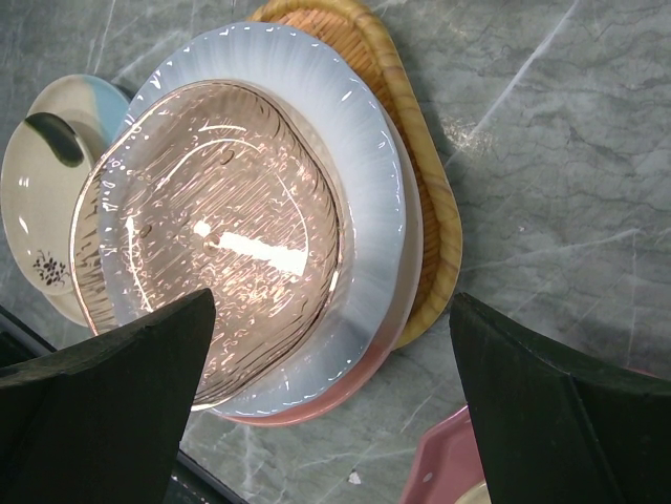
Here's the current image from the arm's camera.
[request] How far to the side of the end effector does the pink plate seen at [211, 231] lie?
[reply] left by 6.3cm
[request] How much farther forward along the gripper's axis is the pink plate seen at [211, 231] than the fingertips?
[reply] 6.0cm
